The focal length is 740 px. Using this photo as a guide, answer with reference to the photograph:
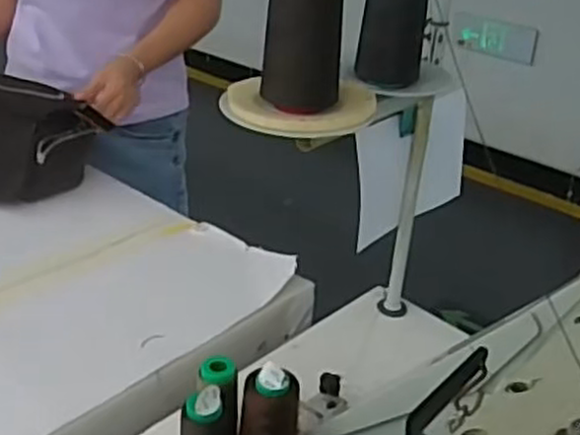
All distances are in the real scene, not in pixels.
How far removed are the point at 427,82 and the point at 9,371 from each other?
1.707 ft

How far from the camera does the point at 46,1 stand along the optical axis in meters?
1.204

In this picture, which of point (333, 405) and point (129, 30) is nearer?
point (333, 405)

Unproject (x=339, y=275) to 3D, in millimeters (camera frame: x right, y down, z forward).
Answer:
(99, 115, 1481)

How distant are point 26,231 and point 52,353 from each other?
0.953ft

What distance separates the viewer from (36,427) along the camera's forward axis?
0.724 m

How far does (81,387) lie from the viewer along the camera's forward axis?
776 millimetres

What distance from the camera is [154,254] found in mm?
1013

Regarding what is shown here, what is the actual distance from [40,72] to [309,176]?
0.546m

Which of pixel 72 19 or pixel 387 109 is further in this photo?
pixel 72 19

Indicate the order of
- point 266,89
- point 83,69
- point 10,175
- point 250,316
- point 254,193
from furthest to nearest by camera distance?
point 254,193
point 83,69
point 10,175
point 250,316
point 266,89

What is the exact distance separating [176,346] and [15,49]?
730mm

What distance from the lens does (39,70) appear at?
4.008 feet

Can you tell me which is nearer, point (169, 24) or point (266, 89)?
point (266, 89)

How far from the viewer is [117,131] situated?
128.4cm

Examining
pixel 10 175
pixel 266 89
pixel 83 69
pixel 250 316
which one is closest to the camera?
pixel 266 89

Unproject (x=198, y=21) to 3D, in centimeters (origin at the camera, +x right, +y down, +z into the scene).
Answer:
(-15.9, -34.1, 127.7)

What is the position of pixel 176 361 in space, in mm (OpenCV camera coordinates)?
(-124, 157, 824)

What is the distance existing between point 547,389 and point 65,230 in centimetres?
91.0

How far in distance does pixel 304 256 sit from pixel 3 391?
2.689 ft

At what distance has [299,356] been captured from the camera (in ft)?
2.734

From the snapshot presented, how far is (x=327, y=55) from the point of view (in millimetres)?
589

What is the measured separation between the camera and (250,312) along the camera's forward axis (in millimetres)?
898
